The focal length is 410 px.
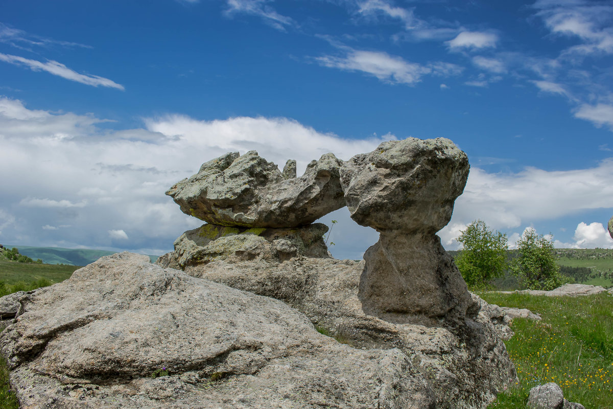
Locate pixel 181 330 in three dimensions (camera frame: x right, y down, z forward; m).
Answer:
(-2.05, 2.07, 6.68)

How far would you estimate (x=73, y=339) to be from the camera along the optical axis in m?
6.69

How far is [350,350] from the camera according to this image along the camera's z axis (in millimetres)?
6863

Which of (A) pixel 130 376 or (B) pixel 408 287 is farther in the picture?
(B) pixel 408 287

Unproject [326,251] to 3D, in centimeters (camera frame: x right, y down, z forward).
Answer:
(60, 139, 1207)

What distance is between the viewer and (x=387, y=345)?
7918mm

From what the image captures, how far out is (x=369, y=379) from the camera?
19.0 feet

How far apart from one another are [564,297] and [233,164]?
21.0 meters

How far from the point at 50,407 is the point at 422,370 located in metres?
5.74

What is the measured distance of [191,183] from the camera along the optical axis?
520 inches

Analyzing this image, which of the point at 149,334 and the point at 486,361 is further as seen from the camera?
the point at 486,361

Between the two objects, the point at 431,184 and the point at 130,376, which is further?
the point at 431,184

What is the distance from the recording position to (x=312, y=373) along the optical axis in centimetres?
602

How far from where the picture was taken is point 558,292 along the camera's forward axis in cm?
2795

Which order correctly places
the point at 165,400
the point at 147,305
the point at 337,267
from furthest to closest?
1. the point at 337,267
2. the point at 147,305
3. the point at 165,400

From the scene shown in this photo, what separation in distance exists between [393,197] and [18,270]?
8576cm

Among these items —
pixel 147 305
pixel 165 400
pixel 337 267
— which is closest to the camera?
pixel 165 400

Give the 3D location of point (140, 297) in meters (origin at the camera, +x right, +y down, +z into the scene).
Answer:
(-3.11, 1.74, 7.62)

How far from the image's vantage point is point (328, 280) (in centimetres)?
997

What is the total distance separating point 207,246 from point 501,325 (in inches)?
337

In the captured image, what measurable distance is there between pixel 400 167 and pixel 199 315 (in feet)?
14.7

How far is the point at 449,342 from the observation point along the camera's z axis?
7977mm

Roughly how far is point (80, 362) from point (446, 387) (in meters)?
5.99
